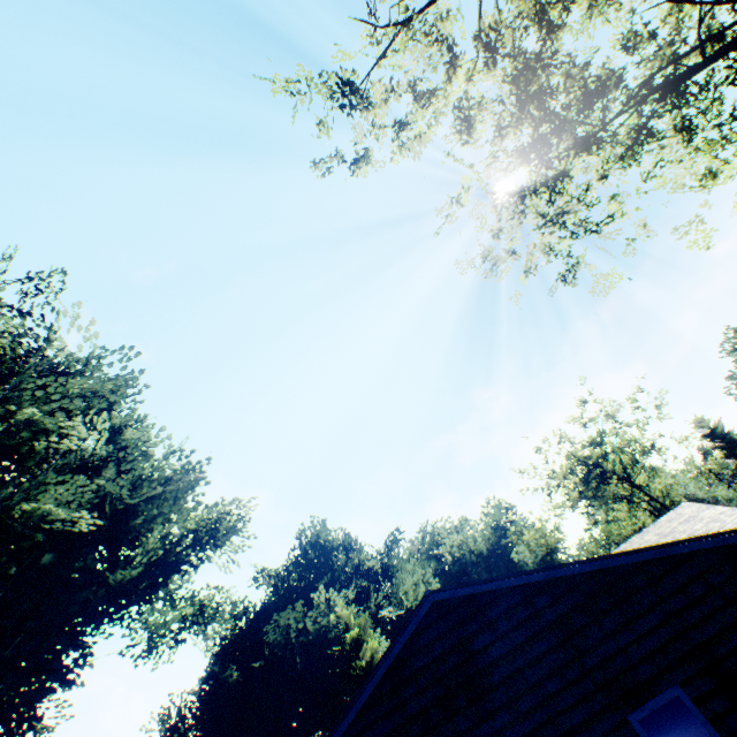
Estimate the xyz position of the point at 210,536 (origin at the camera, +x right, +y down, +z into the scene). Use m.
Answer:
(-12.28, 12.99, 28.58)

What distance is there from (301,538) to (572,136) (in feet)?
163

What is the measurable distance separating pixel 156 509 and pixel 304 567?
2595 centimetres

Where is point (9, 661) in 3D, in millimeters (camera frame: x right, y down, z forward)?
(-19530, 15956, 20062)

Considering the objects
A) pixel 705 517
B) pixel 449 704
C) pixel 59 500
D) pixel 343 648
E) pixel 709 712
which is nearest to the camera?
pixel 709 712

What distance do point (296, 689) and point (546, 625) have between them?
1510 inches

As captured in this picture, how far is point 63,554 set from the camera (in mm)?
23750

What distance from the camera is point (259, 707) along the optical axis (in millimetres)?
35062

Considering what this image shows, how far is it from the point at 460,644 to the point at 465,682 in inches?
24.4

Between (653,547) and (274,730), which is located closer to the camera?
(653,547)

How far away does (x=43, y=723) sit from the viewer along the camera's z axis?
941 inches

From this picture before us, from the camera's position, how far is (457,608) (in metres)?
8.24

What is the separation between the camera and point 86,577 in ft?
69.9

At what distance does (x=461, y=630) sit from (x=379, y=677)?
197cm

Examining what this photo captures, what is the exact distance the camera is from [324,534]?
49.4m

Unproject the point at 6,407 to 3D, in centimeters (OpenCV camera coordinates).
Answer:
(-1768, 188, 1798)

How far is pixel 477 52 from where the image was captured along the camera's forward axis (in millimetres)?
10742

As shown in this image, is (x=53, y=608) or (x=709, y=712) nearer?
(x=709, y=712)

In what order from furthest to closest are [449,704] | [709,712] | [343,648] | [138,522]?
1. [343,648]
2. [138,522]
3. [449,704]
4. [709,712]

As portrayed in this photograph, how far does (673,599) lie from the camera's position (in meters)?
6.89

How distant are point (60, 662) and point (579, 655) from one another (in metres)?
26.0

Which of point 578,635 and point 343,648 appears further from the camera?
point 343,648

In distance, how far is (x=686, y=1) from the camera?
322 inches
